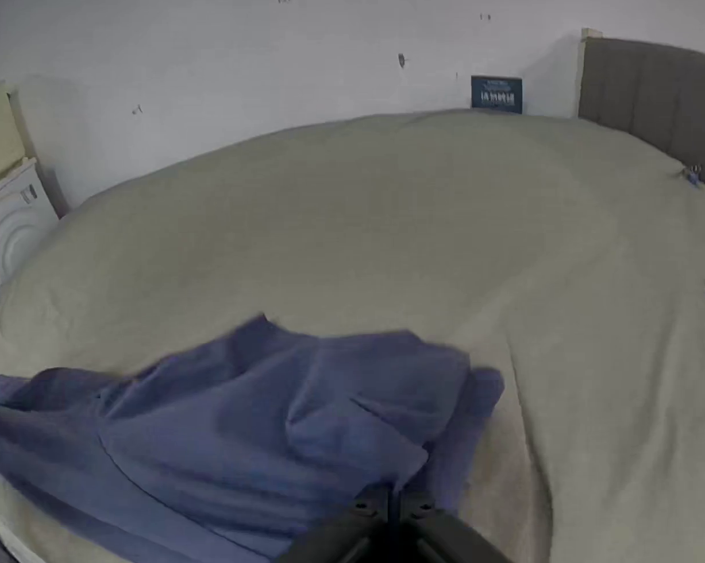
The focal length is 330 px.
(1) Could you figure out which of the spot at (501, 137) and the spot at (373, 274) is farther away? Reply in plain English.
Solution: When the spot at (501, 137) and the spot at (373, 274) are compared by camera distance, the farther is the spot at (501, 137).
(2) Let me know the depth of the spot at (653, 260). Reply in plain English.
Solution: From the viewpoint of this photo, the spot at (653, 260) is 9.3 inches away.
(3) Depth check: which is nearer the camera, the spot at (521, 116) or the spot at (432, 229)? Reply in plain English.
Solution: Looking at the spot at (521, 116) and the spot at (432, 229), the camera sits closer to the spot at (432, 229).
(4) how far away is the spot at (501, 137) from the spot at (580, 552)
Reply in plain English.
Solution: Straight-line distance, the spot at (580, 552) to the spot at (501, 137): 27.2 inches.
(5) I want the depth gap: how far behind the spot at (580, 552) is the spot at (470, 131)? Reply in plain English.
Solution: Depth-wise, the spot at (470, 131) exceeds the spot at (580, 552) by 22.0 inches.
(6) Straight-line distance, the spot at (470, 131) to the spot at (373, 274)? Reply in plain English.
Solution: The Euclidean distance from the spot at (470, 131) to the spot at (373, 274) measures 21.4 inches.
